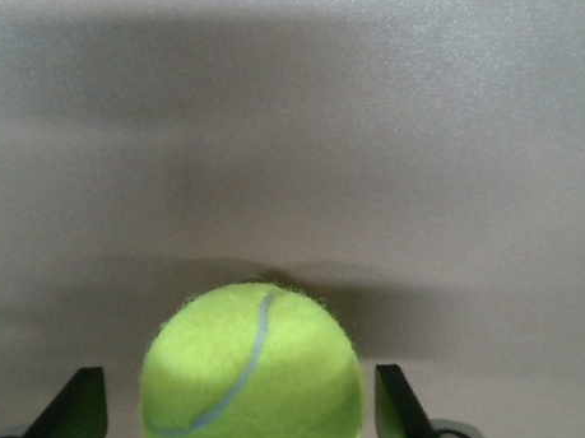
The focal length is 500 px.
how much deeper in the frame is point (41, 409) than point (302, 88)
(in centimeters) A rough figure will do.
4

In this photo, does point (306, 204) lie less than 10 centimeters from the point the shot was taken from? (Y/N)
N.

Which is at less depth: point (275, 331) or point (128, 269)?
point (275, 331)

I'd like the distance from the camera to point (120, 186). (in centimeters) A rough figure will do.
16

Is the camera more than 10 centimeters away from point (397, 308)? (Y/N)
Y.

